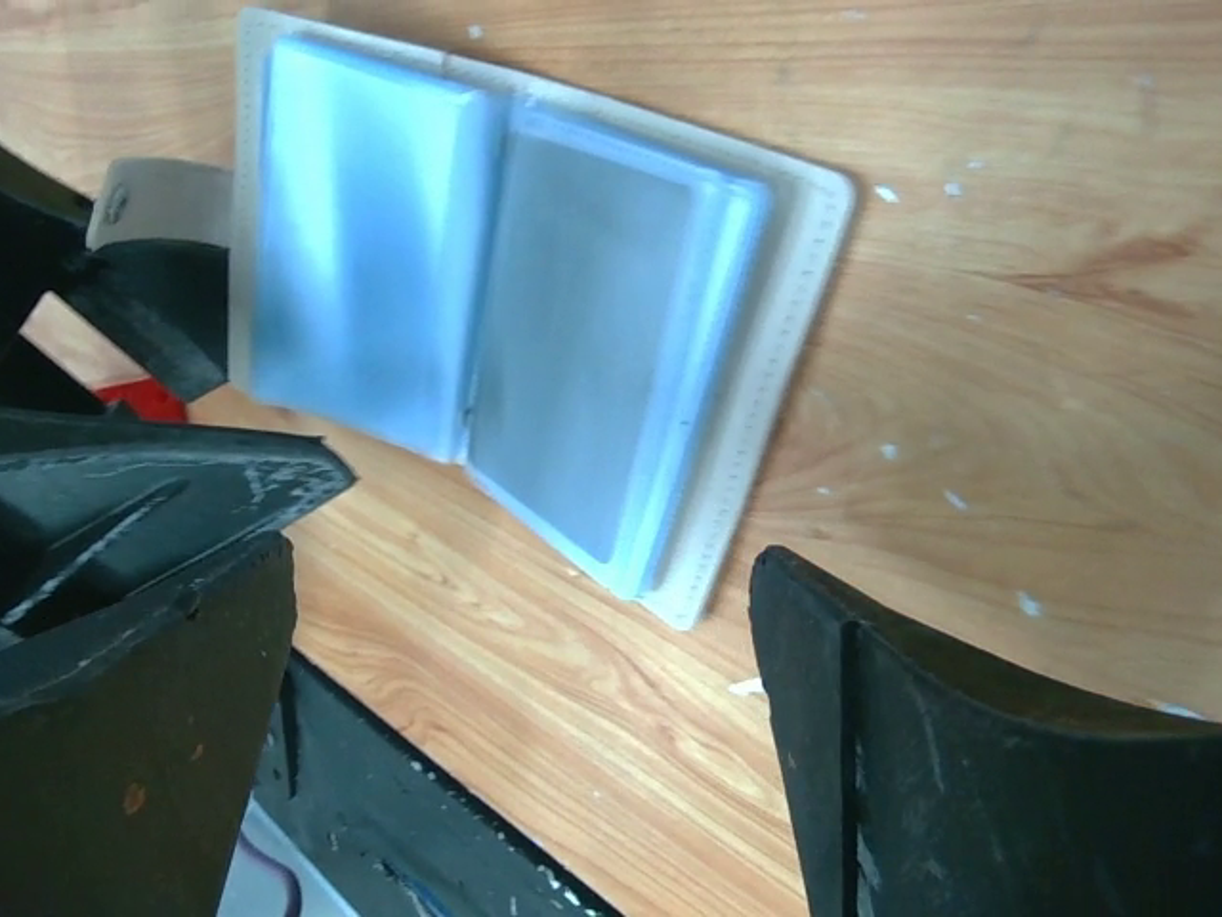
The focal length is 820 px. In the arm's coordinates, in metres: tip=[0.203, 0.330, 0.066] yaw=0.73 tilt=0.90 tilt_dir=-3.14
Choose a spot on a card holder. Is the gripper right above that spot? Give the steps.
Card holder: pixel (516, 325)
Spot straight below the gripper: (647, 496)
Error right in the image ≈ -0.040 m
Error up in the image ≈ 0.032 m
Image right, in the arm's axes = (cos(yaw), sin(yaw)) = (cos(0.73), sin(0.73)) = (0.745, 0.667)
Image up, in the arm's axes = (-sin(yaw), cos(yaw)) = (-0.667, 0.745)
Move = error right × image right + error up × image up = -0.040 × (0.745, 0.667) + 0.032 × (-0.667, 0.745) = (-0.051, -0.003) m
Goal = tip + move = (0.203, 0.330) + (-0.051, -0.003) = (0.152, 0.327) m
Distance to move = √((-0.051)² + (-0.003)²) = 0.051 m
Lined up (within 0.02 m)? 0.051 ≥ 0.02, so no
